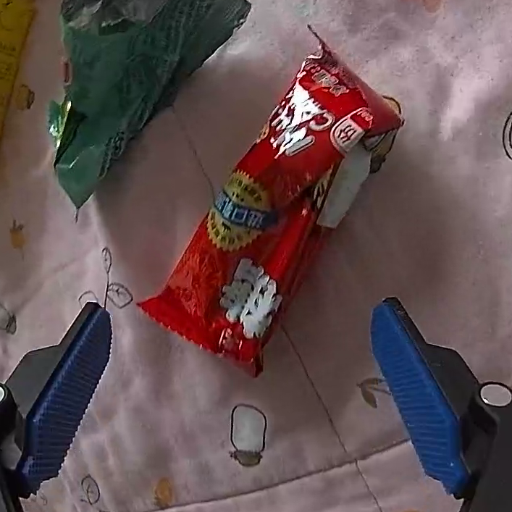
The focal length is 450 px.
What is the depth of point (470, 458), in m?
0.06
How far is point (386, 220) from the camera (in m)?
0.13
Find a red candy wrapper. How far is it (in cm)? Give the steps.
Pixel: (286, 195)
Edge pixels: (231, 175), (324, 238)
Apparent size = sqrt((324 - 231)^2 + (238 - 175)^2) = 112 px
Physical size: about 3.3 cm
Depth = focal length * physical size / apparent size = 450 * 3.3 / 112 = 13.3 cm
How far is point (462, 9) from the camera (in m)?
0.12
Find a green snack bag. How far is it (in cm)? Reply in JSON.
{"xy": [145, 19], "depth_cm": 13.0}
